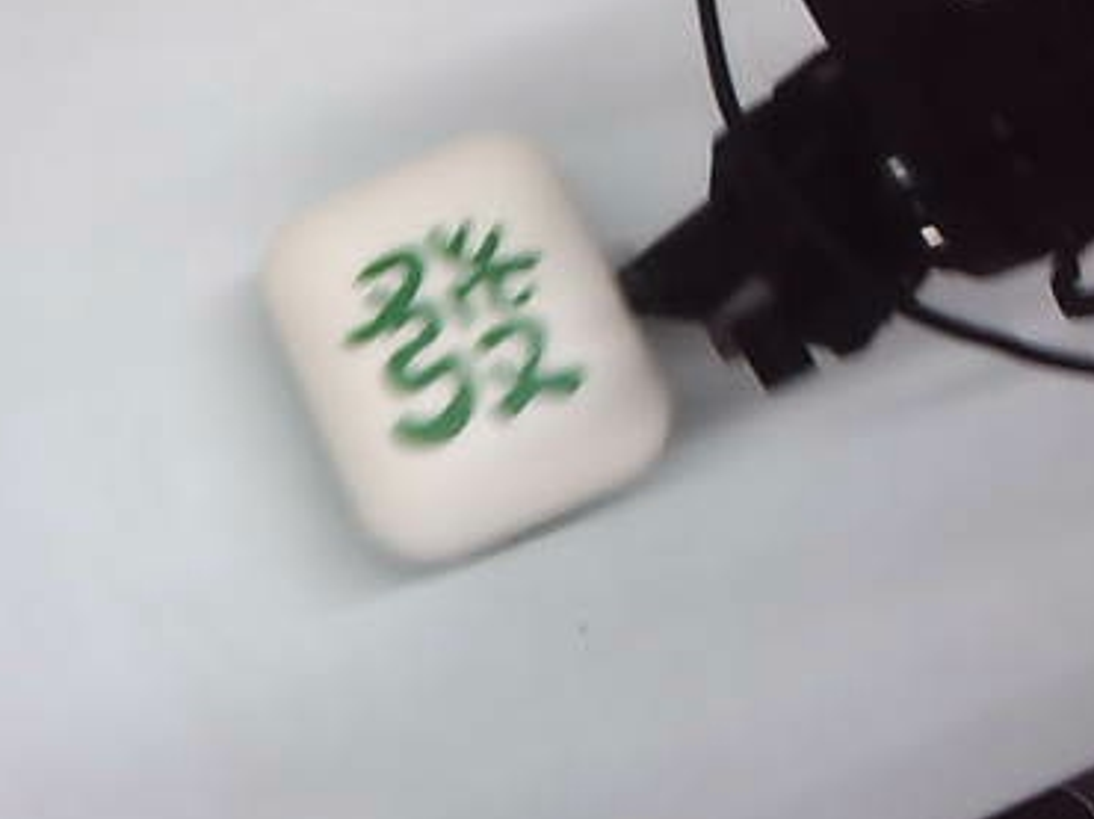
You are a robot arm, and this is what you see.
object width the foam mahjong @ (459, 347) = 8.7 centimetres.
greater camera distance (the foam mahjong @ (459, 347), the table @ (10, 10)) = The table.
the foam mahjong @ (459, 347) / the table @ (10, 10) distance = 18.9 centimetres.
